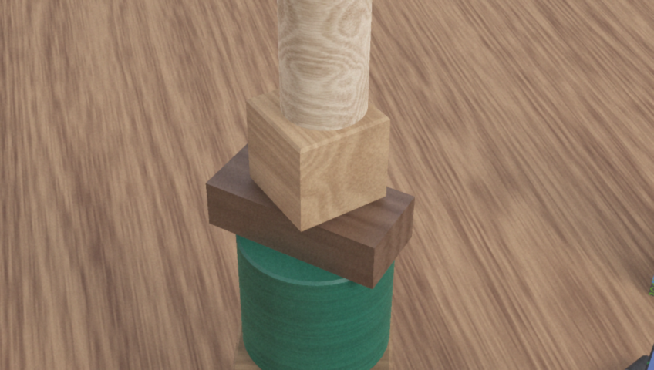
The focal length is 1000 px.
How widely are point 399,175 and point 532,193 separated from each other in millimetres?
74

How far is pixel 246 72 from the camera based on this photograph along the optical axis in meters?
0.643

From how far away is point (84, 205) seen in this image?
0.541 m

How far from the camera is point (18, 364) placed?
455 millimetres

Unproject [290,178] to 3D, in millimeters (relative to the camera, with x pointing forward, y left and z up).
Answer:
(317, 12, 2)

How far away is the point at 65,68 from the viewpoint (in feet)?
2.117

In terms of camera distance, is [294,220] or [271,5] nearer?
[294,220]

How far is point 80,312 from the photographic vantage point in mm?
480

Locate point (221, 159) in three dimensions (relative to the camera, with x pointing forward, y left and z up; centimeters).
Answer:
(57.2, 6.0, 1.4)

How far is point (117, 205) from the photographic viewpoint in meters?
0.541

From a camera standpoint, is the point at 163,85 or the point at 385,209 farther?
the point at 163,85

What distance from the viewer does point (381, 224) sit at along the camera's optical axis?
329 mm

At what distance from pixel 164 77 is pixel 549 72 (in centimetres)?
24.7

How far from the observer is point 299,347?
35.5 cm

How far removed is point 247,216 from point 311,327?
45mm

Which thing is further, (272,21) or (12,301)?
(272,21)

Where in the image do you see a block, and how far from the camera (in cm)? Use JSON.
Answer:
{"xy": [316, 162], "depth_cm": 31.0}

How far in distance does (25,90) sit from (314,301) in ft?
1.162
